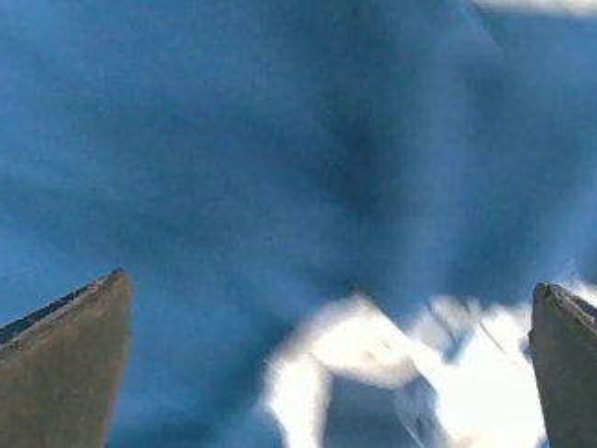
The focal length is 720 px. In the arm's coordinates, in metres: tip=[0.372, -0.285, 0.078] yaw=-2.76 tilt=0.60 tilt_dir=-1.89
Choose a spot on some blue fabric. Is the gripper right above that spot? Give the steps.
Blue fabric: at (105, 17)
Spot straight below the gripper: (247, 184)
Gap right in the picture ≈ -0.032 m
Gap up in the picture ≈ 0.049 m
Picture right, in the arm's axes = (cos(yaw), sin(yaw)) = (cos(-2.76), sin(-2.76)) = (-0.928, -0.372)
Picture up, in the arm's axes = (-sin(yaw), cos(yaw)) = (0.372, -0.928)
Move = gap right * picture right + gap up * picture up = -0.032 * (-0.928, -0.372) + 0.049 * (0.372, -0.928) = (0.048, -0.034) m
Goal = tip + move = (0.372, -0.285) + (0.048, -0.034) = (0.420, -0.319) m
Distance to move = sqrt(0.048^2 + (-0.034)^2) = 0.059 m
Lined up (within 0.02 m)? 0.059 >= 0.02, so no
